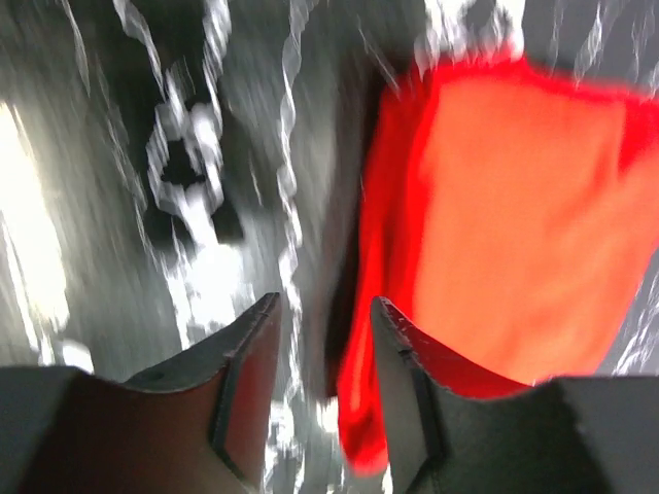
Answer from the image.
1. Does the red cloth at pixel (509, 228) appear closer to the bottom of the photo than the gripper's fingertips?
No.
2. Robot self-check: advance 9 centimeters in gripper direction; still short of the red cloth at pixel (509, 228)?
No.
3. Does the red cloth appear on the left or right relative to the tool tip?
Right.
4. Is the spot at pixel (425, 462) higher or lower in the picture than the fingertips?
Lower.
